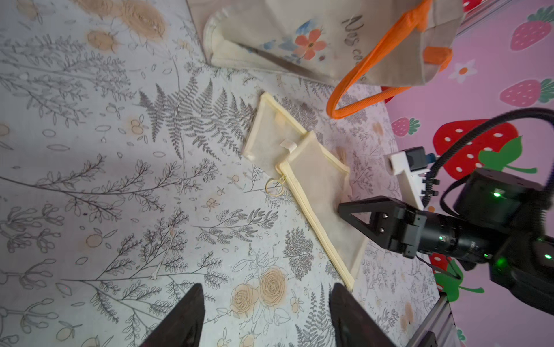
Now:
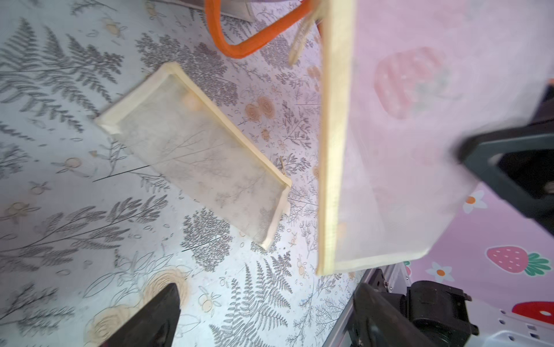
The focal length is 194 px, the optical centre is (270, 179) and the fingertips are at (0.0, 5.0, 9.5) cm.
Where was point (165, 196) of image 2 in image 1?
[277, 212]
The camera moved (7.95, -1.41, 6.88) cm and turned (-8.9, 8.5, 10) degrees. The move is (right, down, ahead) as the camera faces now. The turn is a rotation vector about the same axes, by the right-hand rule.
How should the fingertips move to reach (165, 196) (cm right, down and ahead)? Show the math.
In image 1: (277, 212)
Lens distortion: small
Without the rotation = (277, 212) rotated by (8.9, -8.5, -10) degrees = (251, 183)
Parallax in x = 251 - 165 = 86 px
Pixels from centre = 251 - 270 = -19 px
Depth = (focal length × move right - pixels from centre × move ahead) / parallax = (194 × 7.95 - (-19) × 6.88) / 86 = (1542.3 - (-130.72)) / 86 = 1673.02 / 86 = 19.5 cm
Right of the camera ≈ -10.6 cm
Down from the camera ≈ 1.5 cm
From the fingertips = (right, down, depth) - fingertips = (-10.6, 1.5, 19.5) - (0.0, 5.0, 9.5) = (-10.6, -3.5, 10.0) cm
Is that point where the fingertips would close? no
